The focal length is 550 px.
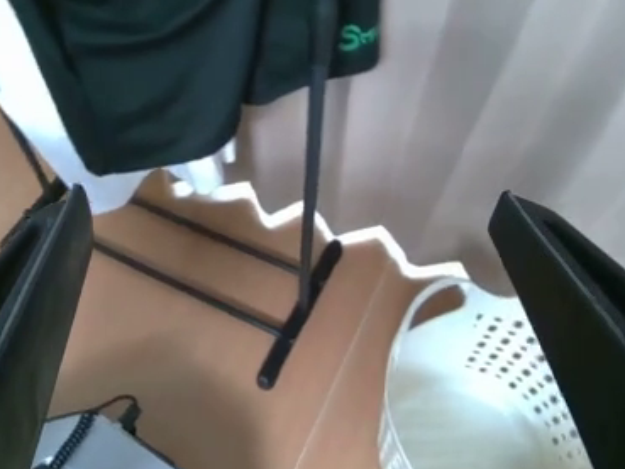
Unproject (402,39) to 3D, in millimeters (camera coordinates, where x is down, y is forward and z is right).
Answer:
(-312, 896, 141)

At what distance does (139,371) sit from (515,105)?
921 mm

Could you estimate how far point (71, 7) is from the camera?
550 millimetres

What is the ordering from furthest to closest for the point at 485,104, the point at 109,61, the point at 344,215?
the point at 344,215 → the point at 485,104 → the point at 109,61

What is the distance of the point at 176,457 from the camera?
3.602ft

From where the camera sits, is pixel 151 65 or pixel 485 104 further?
pixel 485 104

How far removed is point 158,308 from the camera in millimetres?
1287

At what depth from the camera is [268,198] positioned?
1.416 metres

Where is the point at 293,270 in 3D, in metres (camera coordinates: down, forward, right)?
(0.087, 1.356, -0.049)

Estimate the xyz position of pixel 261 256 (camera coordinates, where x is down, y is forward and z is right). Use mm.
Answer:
(54, 1369, -130)

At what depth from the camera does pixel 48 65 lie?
0.579m

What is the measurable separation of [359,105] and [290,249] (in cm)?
48.6

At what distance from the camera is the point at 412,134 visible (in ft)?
3.466

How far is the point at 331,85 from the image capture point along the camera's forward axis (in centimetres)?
98.5

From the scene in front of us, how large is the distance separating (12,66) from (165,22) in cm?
28.9

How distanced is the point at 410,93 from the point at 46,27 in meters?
0.628

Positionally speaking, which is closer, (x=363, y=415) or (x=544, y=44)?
(x=544, y=44)

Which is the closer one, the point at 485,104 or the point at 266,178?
the point at 485,104

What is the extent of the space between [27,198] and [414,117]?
106.9 centimetres

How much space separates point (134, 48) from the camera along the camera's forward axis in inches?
24.05

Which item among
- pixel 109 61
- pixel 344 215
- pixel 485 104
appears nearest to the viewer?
pixel 109 61

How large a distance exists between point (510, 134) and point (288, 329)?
621 millimetres

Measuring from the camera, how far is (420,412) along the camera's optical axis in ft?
3.743
